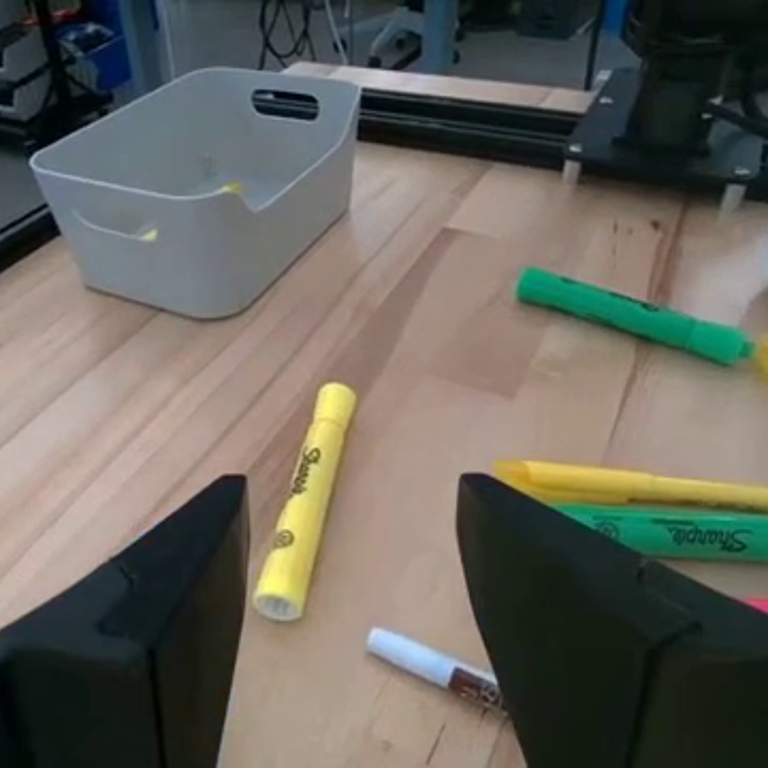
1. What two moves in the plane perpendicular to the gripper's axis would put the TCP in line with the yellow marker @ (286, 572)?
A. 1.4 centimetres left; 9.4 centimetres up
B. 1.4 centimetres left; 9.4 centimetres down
B
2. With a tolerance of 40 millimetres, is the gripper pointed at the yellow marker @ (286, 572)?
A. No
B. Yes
A
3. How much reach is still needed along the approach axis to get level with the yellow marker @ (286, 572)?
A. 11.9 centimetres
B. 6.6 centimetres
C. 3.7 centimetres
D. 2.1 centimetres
A
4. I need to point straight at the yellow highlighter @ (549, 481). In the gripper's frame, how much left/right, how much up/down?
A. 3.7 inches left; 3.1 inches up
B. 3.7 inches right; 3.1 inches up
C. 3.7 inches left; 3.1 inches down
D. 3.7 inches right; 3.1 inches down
D
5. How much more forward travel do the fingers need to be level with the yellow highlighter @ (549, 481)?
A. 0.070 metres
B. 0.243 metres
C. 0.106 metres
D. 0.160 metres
D
